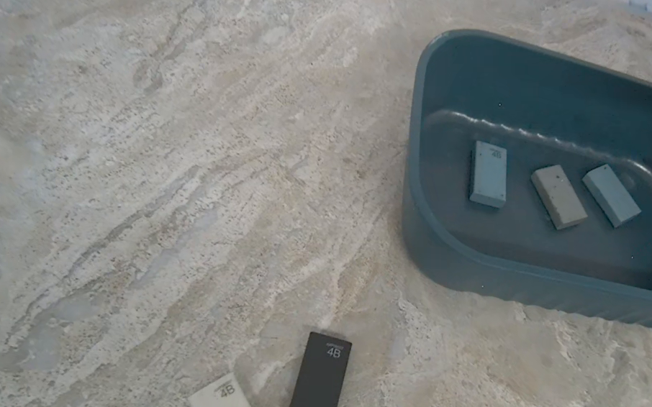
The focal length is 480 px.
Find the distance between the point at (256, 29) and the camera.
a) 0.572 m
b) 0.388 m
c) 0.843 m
b
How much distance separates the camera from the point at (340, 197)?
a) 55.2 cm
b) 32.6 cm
b
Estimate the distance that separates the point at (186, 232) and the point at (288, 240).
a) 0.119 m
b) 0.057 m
b
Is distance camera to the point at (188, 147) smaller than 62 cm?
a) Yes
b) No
a
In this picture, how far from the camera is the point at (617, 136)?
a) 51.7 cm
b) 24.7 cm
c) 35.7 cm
c
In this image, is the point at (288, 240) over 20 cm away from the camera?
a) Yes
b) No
a
